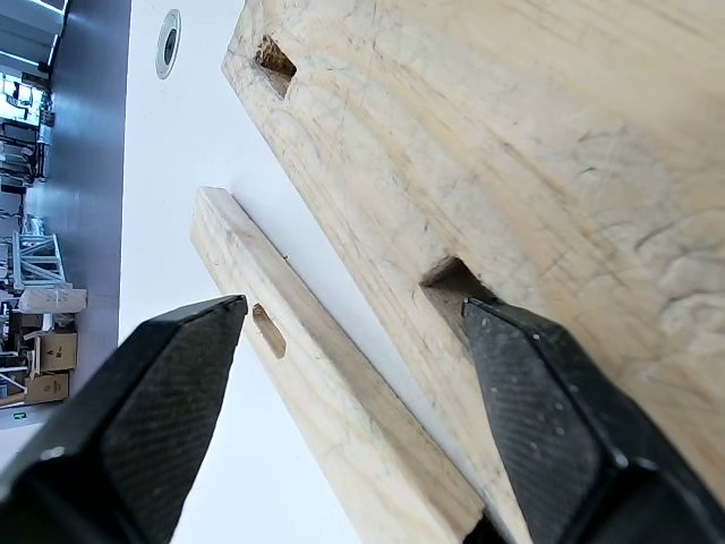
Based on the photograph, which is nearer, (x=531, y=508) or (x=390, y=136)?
(x=531, y=508)

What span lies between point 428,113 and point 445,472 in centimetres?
11.0

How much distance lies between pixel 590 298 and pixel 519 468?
43 mm

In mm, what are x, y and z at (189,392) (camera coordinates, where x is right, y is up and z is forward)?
(-35, -21, 69)

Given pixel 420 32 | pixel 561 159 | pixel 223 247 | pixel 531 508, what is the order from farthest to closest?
pixel 223 247 → pixel 420 32 → pixel 561 159 → pixel 531 508

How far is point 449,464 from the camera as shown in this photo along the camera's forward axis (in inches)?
4.22

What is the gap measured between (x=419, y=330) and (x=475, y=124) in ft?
0.20

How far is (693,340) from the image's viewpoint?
71mm

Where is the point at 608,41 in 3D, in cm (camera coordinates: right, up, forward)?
(5.9, 5.9, 8.1)

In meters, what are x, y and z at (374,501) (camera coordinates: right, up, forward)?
(0.004, -0.070, 0.113)

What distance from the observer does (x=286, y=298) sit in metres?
0.14

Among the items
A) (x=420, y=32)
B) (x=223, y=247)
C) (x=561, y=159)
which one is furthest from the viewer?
(x=223, y=247)

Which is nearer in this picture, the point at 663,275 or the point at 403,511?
the point at 663,275

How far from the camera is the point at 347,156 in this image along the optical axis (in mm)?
122

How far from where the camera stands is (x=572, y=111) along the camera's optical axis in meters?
0.09

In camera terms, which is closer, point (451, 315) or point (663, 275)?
point (663, 275)

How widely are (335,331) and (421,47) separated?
0.10 metres

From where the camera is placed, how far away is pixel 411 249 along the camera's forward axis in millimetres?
104

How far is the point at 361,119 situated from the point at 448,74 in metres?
0.03

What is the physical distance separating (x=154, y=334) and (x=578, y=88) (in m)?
0.11

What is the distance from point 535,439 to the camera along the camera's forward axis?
62 millimetres

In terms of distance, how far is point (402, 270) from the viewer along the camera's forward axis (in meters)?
0.11

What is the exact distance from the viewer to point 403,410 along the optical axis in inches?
4.46
